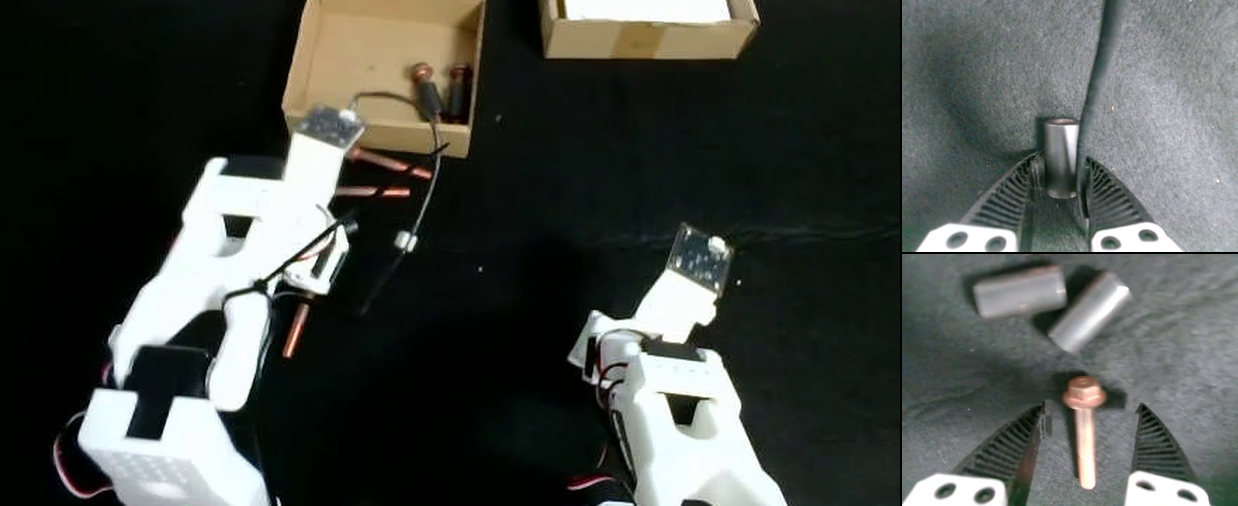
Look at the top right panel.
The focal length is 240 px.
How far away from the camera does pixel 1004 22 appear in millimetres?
138

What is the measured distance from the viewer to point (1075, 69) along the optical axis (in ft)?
0.463

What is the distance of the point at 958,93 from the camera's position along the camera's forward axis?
14.3 centimetres

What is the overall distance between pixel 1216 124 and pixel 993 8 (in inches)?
6.05

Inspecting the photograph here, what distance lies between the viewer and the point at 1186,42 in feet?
0.484

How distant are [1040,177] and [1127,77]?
0.081 meters

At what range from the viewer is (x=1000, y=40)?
139 mm

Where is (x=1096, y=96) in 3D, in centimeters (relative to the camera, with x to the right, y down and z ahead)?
(1.2, -1.9, 14.8)

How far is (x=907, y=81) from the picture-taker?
142mm

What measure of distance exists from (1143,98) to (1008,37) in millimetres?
90

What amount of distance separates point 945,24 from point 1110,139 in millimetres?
121

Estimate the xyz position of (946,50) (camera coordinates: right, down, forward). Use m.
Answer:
(-0.077, -0.045, 0.140)

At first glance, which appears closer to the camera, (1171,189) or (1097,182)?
(1097,182)

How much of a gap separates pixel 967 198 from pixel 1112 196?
9.9 cm

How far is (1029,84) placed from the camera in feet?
0.465

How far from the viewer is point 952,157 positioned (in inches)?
5.74

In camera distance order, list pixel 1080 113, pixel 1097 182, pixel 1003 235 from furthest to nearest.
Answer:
pixel 1080 113 > pixel 1097 182 > pixel 1003 235

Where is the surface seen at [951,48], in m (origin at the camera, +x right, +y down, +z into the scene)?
(-0.073, -0.046, 0.139)

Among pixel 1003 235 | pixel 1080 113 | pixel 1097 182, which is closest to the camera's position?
pixel 1003 235

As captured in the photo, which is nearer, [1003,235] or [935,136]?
[1003,235]

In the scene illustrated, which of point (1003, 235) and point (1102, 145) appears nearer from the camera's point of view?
point (1003, 235)

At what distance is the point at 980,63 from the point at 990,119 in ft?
0.111

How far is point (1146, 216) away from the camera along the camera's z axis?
0.087 meters
